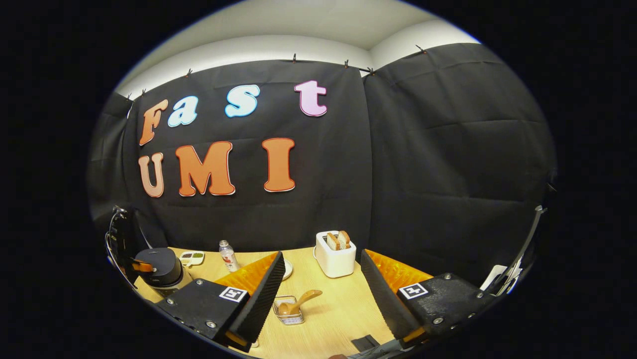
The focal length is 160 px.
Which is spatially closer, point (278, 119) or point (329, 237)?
point (329, 237)

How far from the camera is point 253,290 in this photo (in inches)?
2.91

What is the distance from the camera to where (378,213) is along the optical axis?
88.1 cm

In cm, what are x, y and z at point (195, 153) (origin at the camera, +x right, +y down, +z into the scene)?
(-66.5, -17.4, 64.4)

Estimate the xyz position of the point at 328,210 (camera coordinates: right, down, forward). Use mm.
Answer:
(44, 175, 886)

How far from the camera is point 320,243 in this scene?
58.8 centimetres

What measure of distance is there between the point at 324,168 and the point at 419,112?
23.99 inches

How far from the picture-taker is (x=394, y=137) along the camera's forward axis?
0.766 metres

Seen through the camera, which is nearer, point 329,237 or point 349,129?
point 329,237

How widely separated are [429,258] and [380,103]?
1005 mm

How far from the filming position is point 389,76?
0.705 m

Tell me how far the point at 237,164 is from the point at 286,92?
1.703 feet

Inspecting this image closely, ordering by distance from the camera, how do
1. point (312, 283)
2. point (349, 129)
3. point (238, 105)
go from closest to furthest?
point (312, 283) < point (238, 105) < point (349, 129)

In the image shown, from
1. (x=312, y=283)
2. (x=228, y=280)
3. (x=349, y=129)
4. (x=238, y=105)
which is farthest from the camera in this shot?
(x=349, y=129)

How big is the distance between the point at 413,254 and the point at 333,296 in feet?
1.614

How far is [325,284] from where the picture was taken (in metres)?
0.483

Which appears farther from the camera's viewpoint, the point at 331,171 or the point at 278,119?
the point at 331,171

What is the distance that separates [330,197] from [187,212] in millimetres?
855

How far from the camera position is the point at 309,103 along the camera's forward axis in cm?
78.0

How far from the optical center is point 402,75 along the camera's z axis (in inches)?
24.48

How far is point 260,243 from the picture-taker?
804 millimetres

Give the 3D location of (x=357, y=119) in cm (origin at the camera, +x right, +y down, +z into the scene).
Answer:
(22.0, -42.6, 87.3)

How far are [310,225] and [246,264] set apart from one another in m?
0.431
